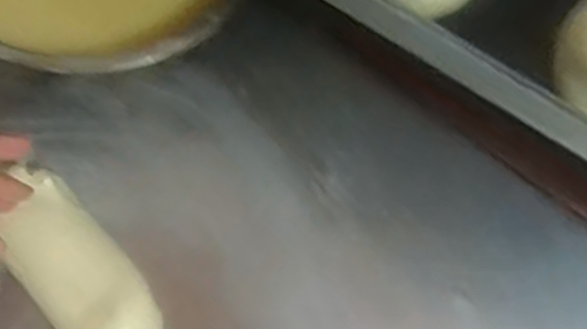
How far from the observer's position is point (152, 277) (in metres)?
0.491

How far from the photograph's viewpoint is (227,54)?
0.540 m

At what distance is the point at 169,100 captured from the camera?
1.749ft

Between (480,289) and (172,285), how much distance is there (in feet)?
0.593

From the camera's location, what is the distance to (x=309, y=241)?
0.521m

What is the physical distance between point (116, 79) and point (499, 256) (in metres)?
0.258

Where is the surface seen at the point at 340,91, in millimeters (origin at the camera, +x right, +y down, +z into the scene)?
(30, -47, 550)

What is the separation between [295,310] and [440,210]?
111 mm

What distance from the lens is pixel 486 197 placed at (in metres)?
0.539

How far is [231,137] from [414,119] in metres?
0.119

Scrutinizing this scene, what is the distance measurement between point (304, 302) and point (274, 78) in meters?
0.143

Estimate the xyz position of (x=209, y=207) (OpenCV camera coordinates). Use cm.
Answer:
(-5.2, 2.6, 51.6)

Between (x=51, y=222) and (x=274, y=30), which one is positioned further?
(x=274, y=30)

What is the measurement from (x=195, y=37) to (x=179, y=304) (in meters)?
0.155

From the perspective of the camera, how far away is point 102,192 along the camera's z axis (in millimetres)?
503

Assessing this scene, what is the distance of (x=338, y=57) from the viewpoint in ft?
1.813

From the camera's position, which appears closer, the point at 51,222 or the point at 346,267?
the point at 51,222

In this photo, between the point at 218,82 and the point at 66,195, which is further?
the point at 218,82

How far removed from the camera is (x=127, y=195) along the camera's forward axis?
50.9 centimetres

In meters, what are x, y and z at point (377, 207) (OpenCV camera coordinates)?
(0.051, 0.026, 0.535)

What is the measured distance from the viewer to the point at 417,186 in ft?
1.772
